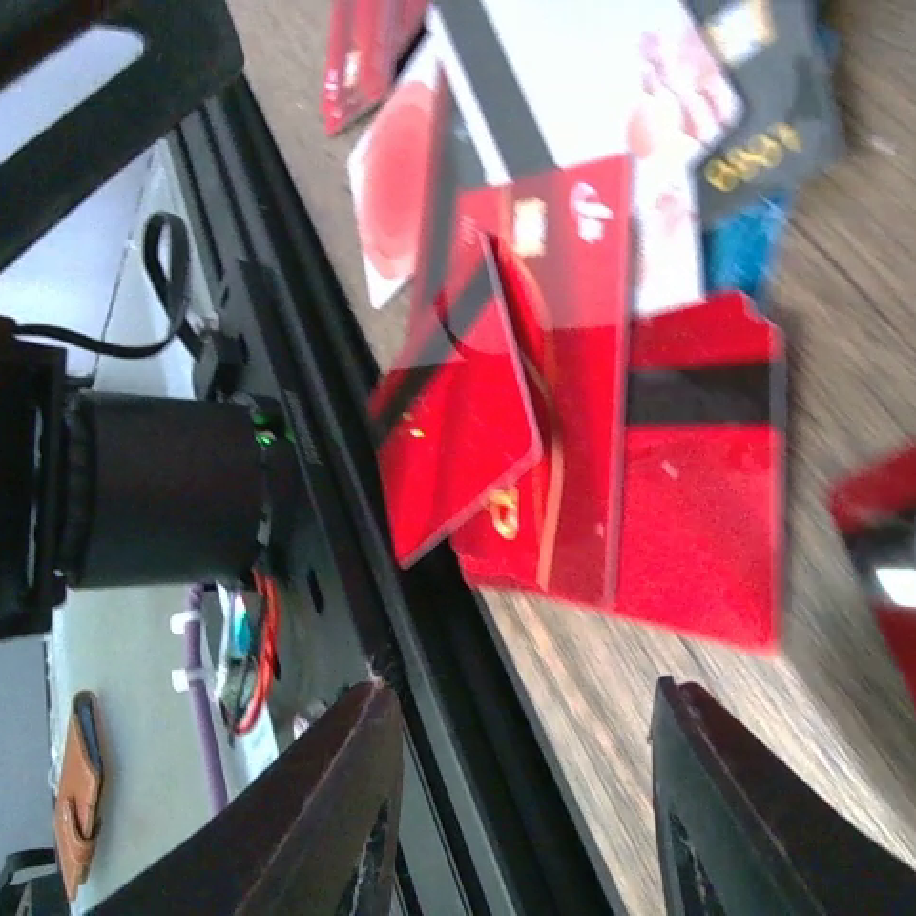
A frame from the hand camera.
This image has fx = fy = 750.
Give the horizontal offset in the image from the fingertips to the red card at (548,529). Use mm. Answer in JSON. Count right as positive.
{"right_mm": 5}
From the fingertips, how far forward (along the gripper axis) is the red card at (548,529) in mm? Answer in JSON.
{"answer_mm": 64}
